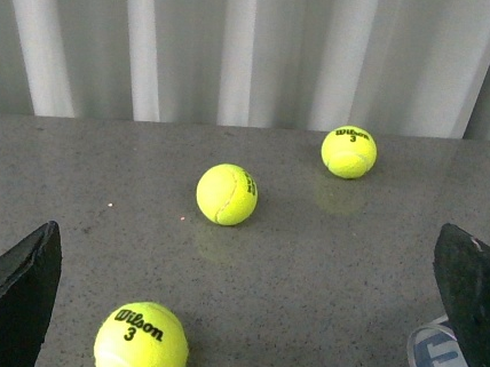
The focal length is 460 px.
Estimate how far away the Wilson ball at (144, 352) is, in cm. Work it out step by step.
True span ≈ 6.8 cm
Opposite edges: (93, 352), (188, 352)
Span in the image = 188 − 93 = 95 px
Distance from the camera = focal length × true span ÷ span in the image = 460 × 6.8 ÷ 95 = 32.9 cm
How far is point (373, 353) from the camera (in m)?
0.39
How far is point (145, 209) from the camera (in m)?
0.53
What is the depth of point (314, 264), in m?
0.47
